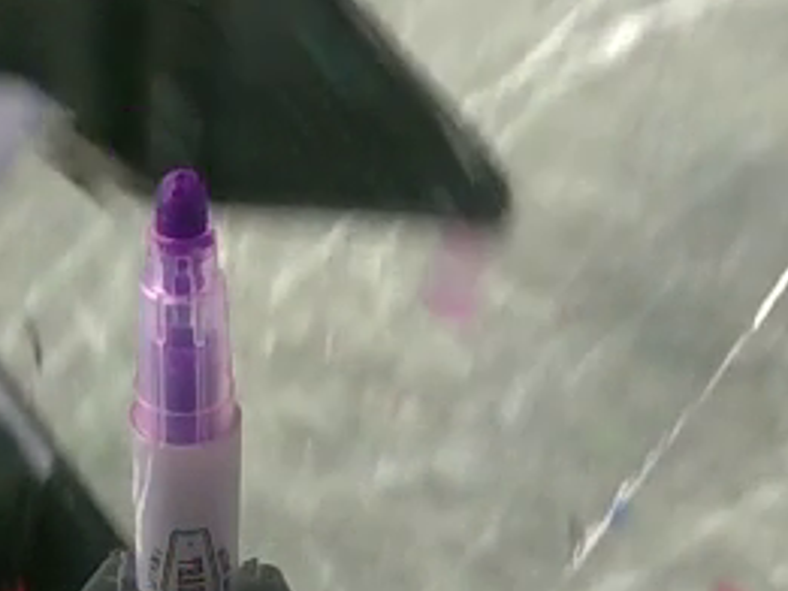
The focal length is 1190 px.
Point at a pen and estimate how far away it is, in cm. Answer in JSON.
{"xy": [188, 396], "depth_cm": 10.8}
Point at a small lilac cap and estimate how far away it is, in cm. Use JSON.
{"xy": [182, 215], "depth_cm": 10.2}
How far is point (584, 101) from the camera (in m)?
0.405
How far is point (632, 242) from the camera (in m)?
0.368
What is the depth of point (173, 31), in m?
0.251
